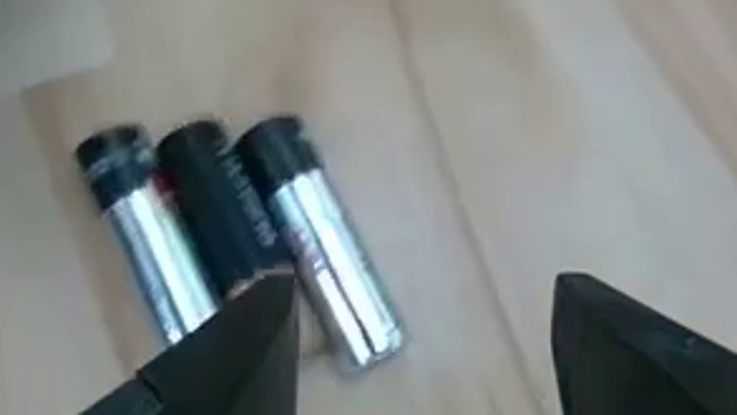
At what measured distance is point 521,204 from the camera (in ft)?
0.552

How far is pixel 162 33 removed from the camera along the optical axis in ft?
0.559

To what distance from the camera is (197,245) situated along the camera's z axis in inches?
5.88

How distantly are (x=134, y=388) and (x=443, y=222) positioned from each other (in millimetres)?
99

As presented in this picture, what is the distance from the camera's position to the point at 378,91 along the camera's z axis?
17.2cm

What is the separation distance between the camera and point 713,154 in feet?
0.580

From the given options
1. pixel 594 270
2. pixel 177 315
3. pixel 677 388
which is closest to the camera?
pixel 677 388

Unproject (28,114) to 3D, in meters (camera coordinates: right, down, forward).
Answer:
(-0.069, -0.019, 0.162)

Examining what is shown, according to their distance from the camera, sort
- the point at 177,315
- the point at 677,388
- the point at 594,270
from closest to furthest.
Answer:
the point at 677,388
the point at 177,315
the point at 594,270

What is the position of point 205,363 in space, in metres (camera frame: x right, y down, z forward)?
(-0.016, 0.015, 0.079)

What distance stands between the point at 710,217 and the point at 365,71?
3.08 inches

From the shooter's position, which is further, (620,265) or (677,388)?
(620,265)

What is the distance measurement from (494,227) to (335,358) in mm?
41

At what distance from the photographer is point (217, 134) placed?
0.154 metres

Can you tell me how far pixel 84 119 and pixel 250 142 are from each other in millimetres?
37

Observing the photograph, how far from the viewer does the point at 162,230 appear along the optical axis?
14.8 centimetres

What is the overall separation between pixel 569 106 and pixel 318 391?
8.0 centimetres

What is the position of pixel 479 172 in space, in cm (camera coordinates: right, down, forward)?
(2.3, -0.7, 17.0)

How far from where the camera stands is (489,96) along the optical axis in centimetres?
17.5

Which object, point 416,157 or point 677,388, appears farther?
point 416,157

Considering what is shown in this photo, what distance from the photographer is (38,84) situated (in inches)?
6.46

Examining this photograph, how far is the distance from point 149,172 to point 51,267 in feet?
0.088

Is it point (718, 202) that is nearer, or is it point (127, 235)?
point (127, 235)
